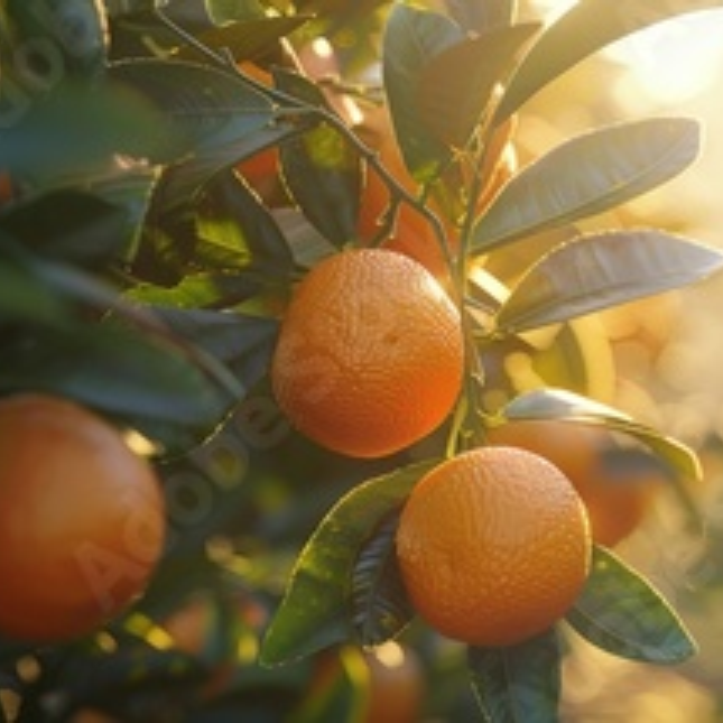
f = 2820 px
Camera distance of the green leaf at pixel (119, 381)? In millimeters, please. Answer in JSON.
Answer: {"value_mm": 824}
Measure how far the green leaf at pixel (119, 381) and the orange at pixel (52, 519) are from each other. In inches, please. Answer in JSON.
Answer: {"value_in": 2.2}
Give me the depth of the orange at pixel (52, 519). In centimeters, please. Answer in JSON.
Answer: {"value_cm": 84.8}
